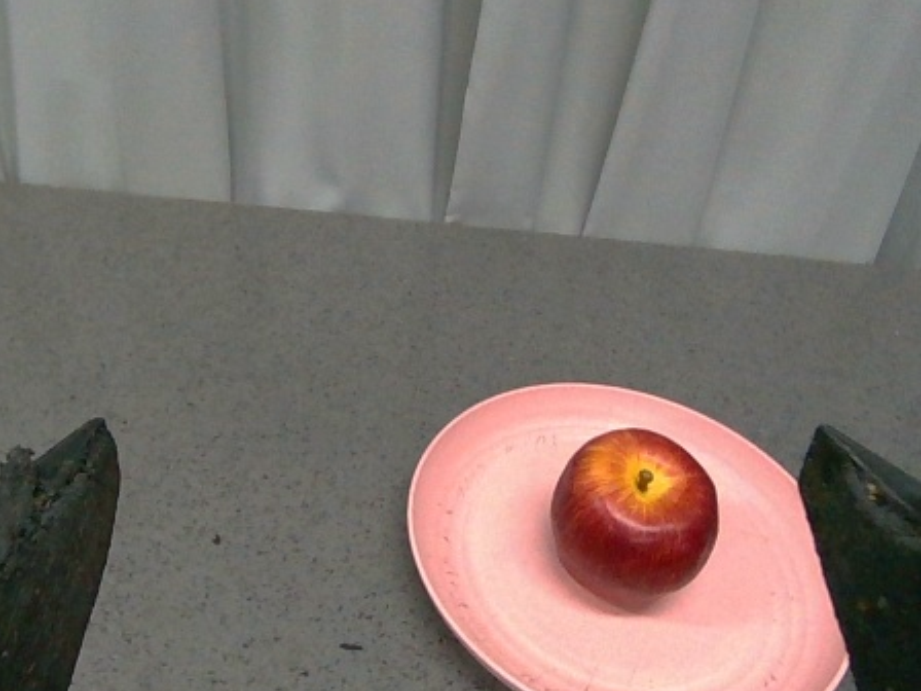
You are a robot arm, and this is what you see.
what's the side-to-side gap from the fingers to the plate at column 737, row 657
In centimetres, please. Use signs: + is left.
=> -16.4
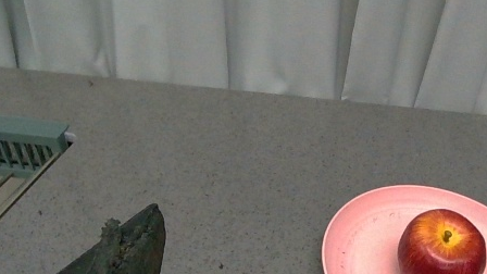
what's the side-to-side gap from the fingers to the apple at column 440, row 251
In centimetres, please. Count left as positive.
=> -11.3
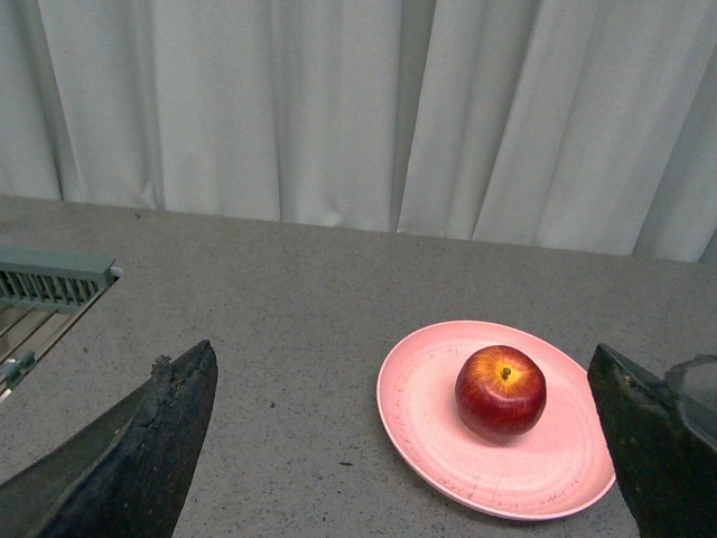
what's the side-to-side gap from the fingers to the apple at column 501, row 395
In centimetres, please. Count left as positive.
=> -11.2
